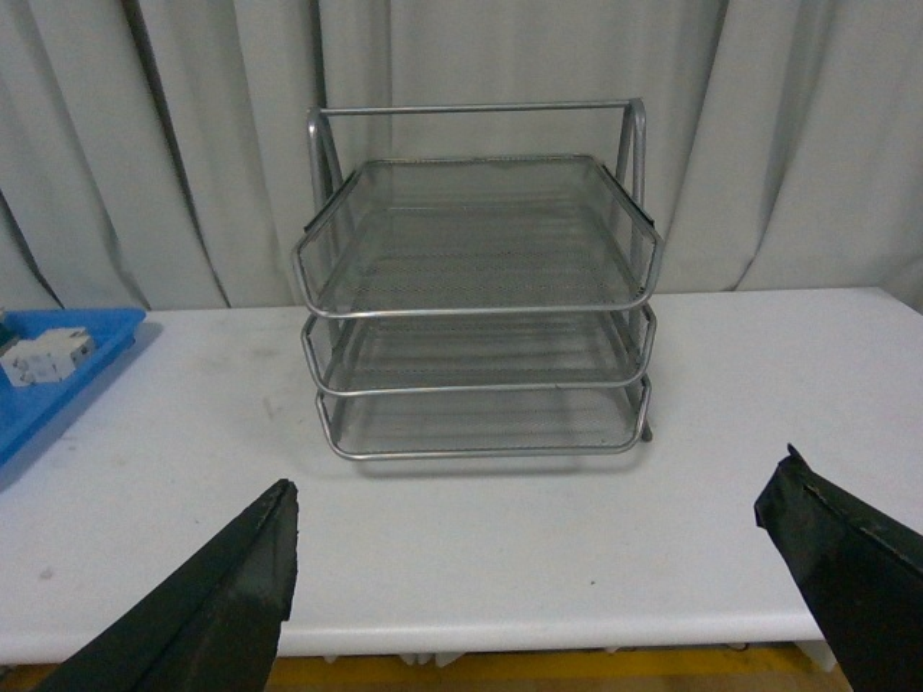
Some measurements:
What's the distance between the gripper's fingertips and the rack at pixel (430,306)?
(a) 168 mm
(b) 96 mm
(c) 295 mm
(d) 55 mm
(c)
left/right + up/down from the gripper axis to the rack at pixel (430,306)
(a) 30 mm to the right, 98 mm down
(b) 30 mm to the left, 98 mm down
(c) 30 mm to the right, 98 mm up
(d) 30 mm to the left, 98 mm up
(b)
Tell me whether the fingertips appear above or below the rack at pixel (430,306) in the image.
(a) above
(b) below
(b)
